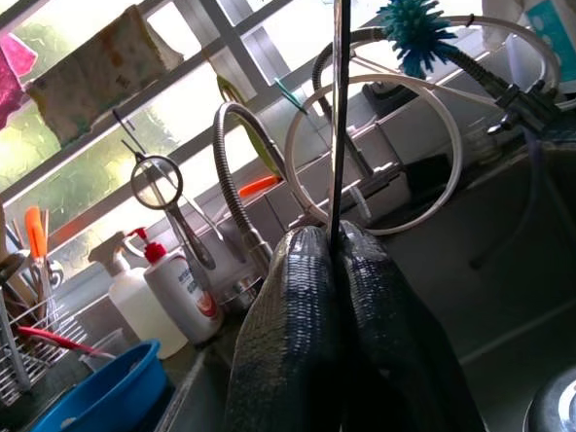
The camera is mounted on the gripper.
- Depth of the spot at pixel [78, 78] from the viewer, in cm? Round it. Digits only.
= 60
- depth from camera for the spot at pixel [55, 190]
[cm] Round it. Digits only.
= 65
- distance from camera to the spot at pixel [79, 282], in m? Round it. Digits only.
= 0.64
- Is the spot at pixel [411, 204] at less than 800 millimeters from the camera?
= Yes.
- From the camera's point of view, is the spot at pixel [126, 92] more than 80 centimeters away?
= No.
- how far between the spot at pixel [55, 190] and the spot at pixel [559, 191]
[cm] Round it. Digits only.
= 76
